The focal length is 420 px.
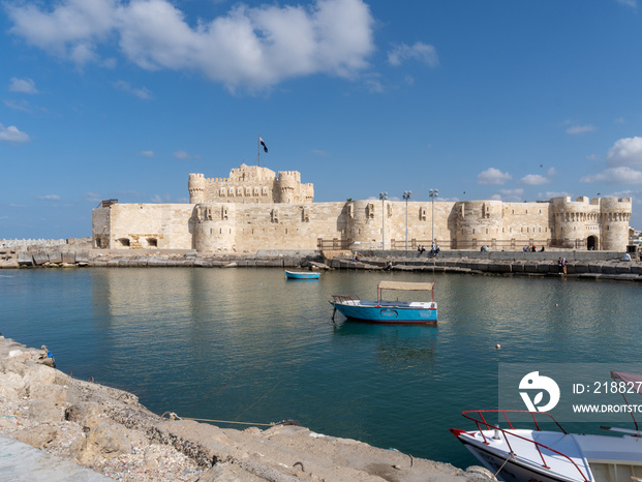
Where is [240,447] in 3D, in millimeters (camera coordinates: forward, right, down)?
(4905, -933, 2395)

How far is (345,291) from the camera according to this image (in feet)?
77.3

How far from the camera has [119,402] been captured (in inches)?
275

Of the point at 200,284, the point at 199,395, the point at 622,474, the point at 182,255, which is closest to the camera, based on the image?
the point at 622,474

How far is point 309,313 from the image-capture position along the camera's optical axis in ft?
57.1

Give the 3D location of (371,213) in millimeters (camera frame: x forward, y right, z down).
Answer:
(39486, 4802, -2578)

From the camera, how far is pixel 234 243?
4386 cm

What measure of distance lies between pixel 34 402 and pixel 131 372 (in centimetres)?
477

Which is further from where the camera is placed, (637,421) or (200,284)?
(200,284)

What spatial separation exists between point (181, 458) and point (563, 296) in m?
21.6

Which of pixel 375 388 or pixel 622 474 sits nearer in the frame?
pixel 622 474

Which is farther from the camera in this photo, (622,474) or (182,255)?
(182,255)

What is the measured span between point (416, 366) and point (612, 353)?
5.72 metres

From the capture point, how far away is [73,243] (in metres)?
61.6

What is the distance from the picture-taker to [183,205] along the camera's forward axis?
145 feet

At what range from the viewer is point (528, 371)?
10.1 metres

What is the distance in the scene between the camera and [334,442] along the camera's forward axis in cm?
605

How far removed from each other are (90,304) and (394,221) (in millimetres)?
28567

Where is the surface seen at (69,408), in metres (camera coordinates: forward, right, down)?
(5.79, -3.39, 2.26)

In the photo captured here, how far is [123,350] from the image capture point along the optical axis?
491 inches

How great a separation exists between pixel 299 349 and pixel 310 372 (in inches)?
79.2

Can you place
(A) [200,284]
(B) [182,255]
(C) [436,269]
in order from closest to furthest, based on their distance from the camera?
(A) [200,284] < (C) [436,269] < (B) [182,255]

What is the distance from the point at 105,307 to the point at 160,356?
30.1 ft
